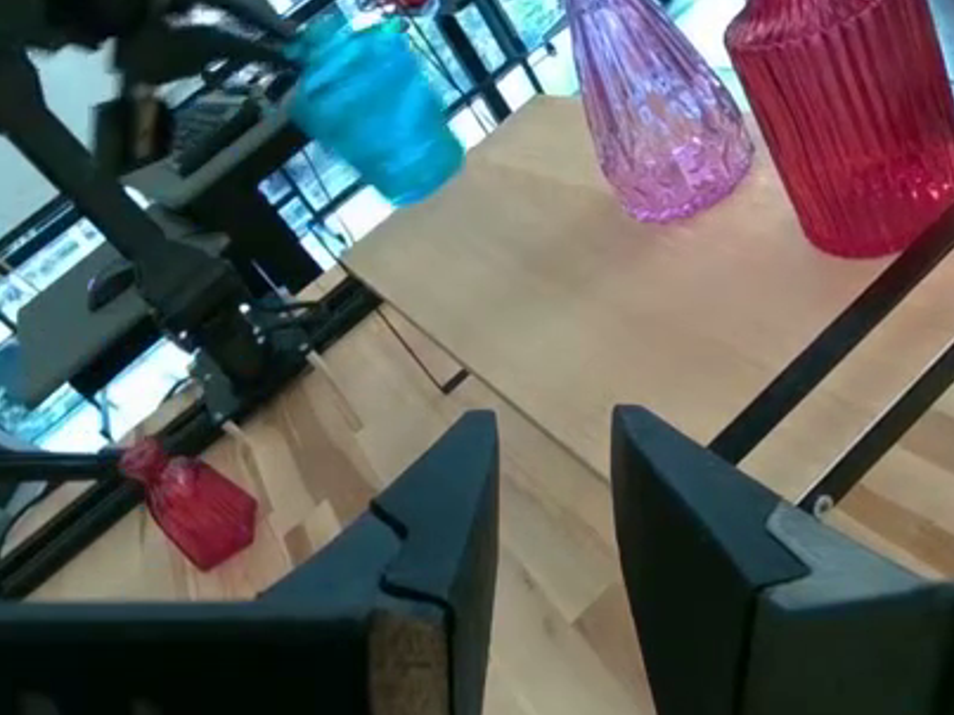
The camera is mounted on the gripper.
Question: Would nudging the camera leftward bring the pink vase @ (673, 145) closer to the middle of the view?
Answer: no

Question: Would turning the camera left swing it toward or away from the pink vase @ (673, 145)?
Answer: away from

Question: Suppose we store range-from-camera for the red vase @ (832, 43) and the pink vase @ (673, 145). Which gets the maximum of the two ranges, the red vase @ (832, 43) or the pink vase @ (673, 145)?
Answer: the pink vase

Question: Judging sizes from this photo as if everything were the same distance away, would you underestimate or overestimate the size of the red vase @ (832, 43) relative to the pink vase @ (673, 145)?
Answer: overestimate

